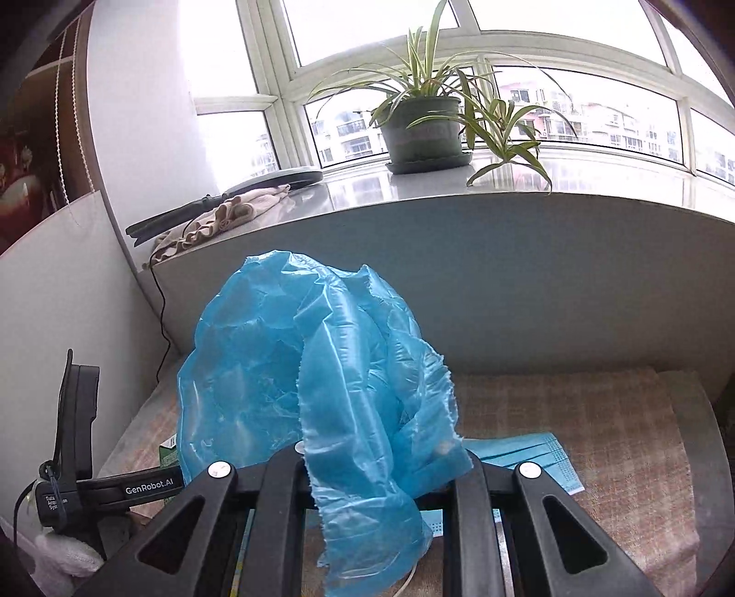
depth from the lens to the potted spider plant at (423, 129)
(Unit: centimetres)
34.6cm

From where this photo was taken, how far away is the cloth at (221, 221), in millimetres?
357mm

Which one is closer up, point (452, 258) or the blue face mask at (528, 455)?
The blue face mask at (528, 455)

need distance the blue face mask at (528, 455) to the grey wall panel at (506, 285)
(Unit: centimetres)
14.4cm

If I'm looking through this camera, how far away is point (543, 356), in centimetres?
25.1cm

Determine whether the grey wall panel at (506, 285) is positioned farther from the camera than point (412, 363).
Yes

